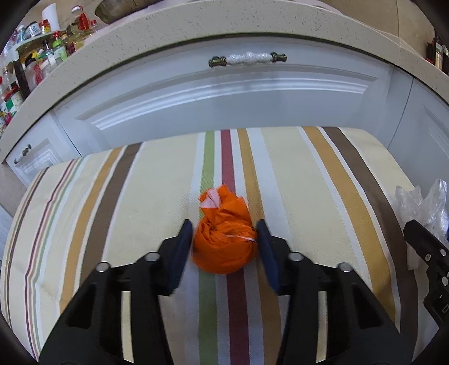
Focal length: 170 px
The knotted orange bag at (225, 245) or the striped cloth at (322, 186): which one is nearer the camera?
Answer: the knotted orange bag
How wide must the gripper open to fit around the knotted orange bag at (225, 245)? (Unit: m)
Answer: 0.037 meters
